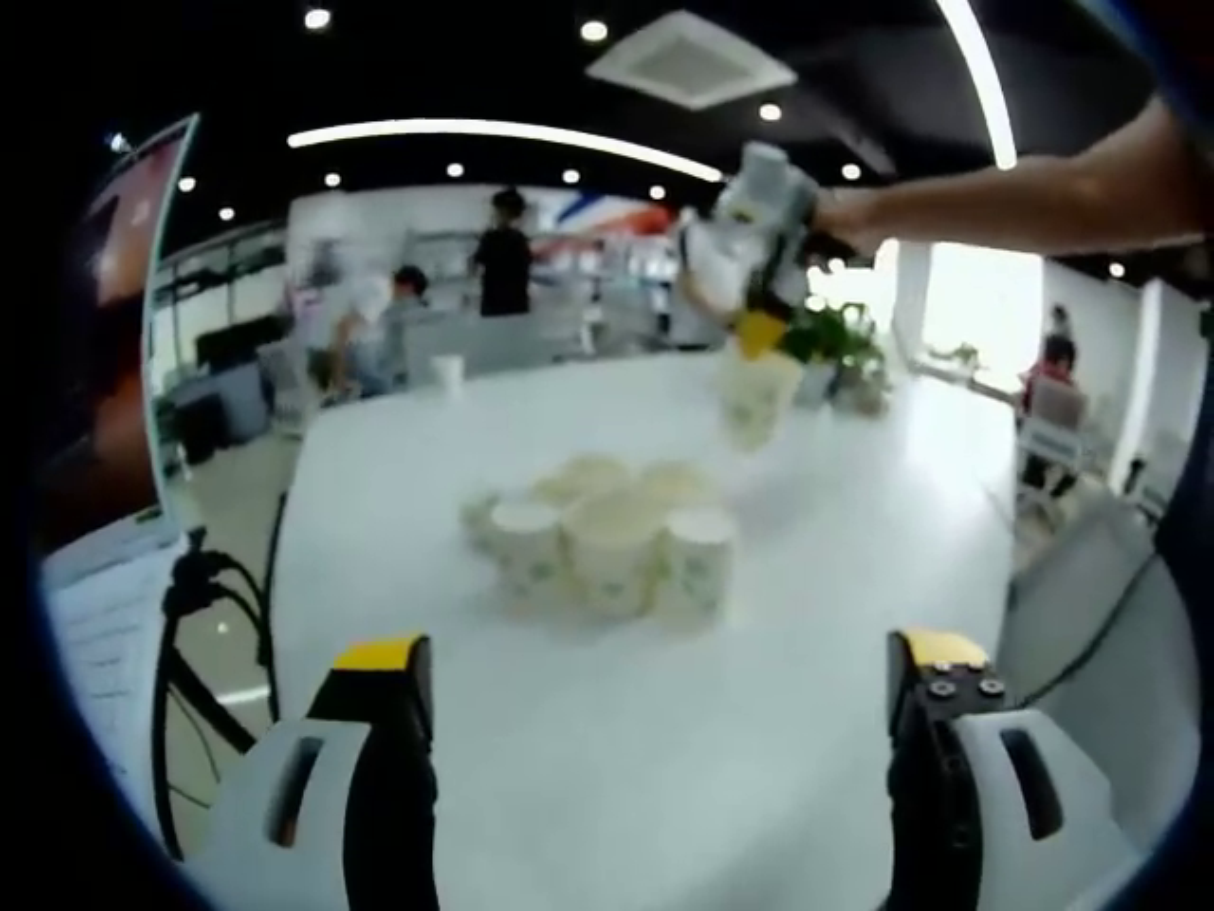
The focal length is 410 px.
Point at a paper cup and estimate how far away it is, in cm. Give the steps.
Location: (702, 536)
Edge pixels: (662, 557), (734, 567)
Size in the image = sqrt((734 - 662)^2 + (567 - 557)^2) = 73 px
Actual size: about 5.3 cm
Distance = focal length * actual size / size in the image = 410 * 5.3 / 73 = 29.8 cm
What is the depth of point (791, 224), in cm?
29.3
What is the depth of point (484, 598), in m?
0.314
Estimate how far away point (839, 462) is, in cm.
62.4
